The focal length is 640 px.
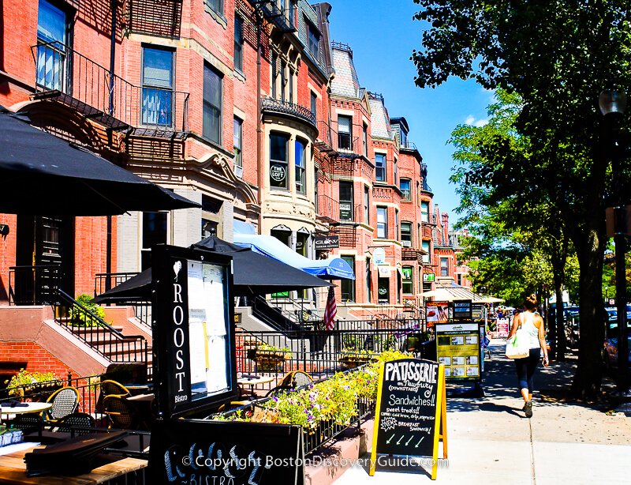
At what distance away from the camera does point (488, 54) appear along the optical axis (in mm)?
11906

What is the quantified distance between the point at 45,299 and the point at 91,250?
2132 mm

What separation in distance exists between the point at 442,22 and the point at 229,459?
9.83 metres

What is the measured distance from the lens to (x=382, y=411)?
24.6 ft

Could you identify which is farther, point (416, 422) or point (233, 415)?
point (416, 422)

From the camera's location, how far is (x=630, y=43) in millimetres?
11797

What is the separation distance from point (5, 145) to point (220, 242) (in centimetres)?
684

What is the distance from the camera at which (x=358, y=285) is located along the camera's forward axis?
114 ft

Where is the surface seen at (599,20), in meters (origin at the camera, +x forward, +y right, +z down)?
(11.38, 5.05, -3.95)

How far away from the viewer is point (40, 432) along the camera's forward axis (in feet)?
16.2

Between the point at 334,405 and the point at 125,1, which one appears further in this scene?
the point at 125,1

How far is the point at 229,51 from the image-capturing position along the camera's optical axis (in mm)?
19578

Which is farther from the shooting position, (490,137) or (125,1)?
(490,137)

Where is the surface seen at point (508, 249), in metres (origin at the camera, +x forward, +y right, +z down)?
(28.27, 8.53, 0.30)

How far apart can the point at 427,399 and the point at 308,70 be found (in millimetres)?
23587

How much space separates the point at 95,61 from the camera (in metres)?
15.3

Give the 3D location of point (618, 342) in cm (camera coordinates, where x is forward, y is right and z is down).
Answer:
(1122, 533, 175)

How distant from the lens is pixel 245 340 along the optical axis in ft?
50.7

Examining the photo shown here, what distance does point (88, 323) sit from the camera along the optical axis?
12469mm

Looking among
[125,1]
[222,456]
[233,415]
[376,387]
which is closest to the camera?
[222,456]

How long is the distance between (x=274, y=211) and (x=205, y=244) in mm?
13025

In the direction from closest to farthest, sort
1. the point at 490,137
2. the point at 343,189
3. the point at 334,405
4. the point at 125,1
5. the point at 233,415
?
the point at 233,415 < the point at 334,405 < the point at 125,1 < the point at 490,137 < the point at 343,189

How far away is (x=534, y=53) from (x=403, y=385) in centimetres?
694
